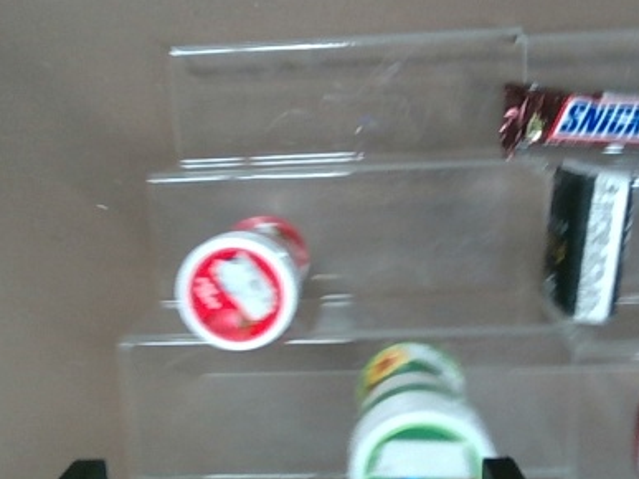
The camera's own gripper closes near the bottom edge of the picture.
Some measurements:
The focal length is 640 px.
what's the forward distance to the green gum from the fingertips along the approach axis
Answer in cm. Use a full sentence. Projected onto the approach axis, the distance from the fingertips to the green gum comes to 7.5 cm.
Does the hand's line of travel pass the green gum at a distance of 4 cm or less? Write 1 for yes and 0 for no. 0
